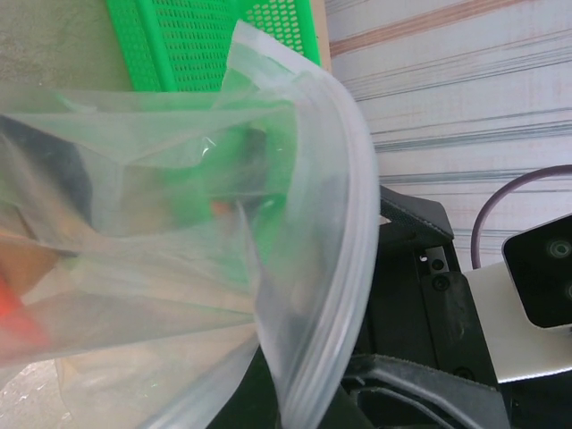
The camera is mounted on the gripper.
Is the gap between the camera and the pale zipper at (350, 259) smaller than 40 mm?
No

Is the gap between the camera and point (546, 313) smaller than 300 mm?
Yes

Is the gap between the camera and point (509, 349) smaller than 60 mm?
No

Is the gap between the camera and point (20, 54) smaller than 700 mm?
Yes

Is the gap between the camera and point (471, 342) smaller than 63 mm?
No

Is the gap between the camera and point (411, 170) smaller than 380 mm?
No

